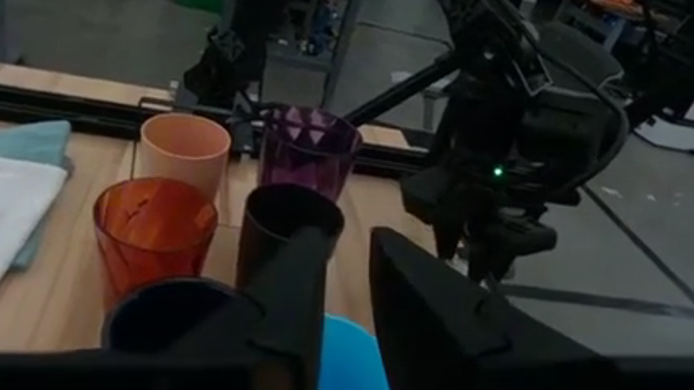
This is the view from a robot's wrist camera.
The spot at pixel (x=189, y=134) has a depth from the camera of 48 cm.
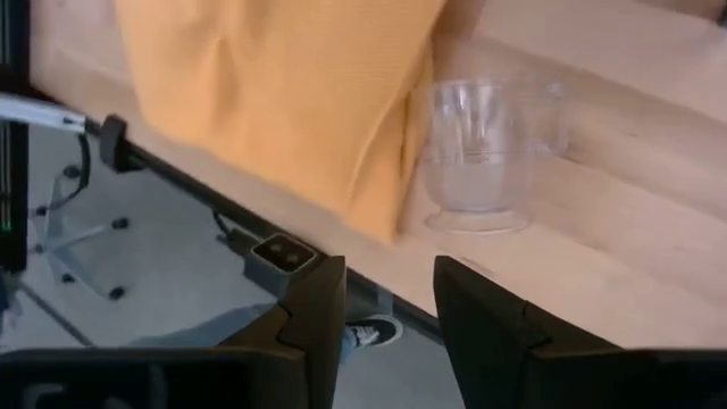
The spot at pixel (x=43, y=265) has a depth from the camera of 203 cm.
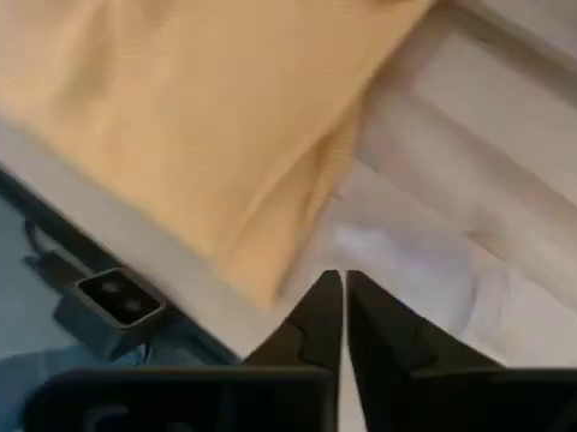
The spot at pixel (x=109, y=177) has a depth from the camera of 25 cm.
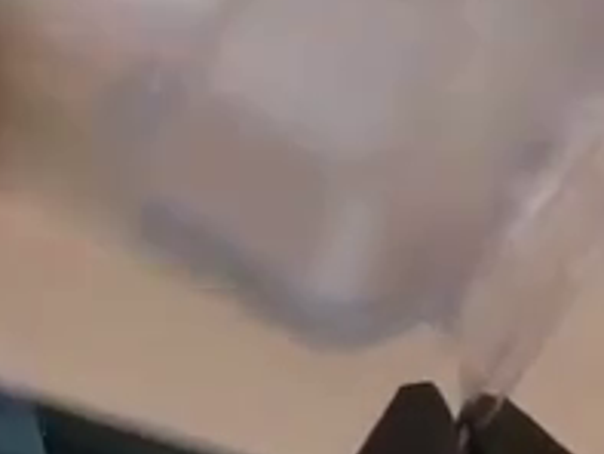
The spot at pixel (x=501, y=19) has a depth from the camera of 16 cm.
